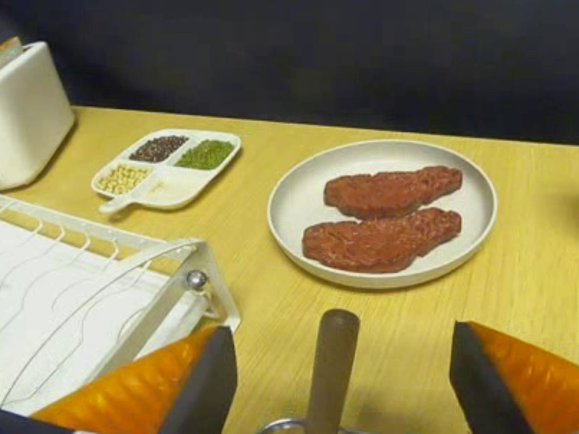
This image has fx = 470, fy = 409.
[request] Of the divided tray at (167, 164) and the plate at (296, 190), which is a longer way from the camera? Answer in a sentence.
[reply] Between the divided tray at (167, 164) and the plate at (296, 190), the one lying at greater depth is the divided tray.
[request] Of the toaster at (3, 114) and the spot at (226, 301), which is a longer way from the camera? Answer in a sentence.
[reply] Between the toaster at (3, 114) and the spot at (226, 301), the one lying at greater depth is the toaster at (3, 114).
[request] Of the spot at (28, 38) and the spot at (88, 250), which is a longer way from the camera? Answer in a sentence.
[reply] Between the spot at (28, 38) and the spot at (88, 250), the one lying at greater depth is the spot at (28, 38).
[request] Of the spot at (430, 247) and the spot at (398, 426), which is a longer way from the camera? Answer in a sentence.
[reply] Between the spot at (430, 247) and the spot at (398, 426), the one lying at greater depth is the spot at (430, 247).
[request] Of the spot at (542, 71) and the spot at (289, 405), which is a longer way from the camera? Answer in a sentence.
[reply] Between the spot at (542, 71) and the spot at (289, 405), the one lying at greater depth is the spot at (542, 71).
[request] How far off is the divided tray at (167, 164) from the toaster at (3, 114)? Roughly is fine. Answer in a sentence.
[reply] A string stretched from the toaster at (3, 114) to the divided tray at (167, 164) would measure 23 cm.
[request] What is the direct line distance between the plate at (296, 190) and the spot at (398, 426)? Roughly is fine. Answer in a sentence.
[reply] The distance separating the plate at (296, 190) and the spot at (398, 426) is roughly 25 cm.
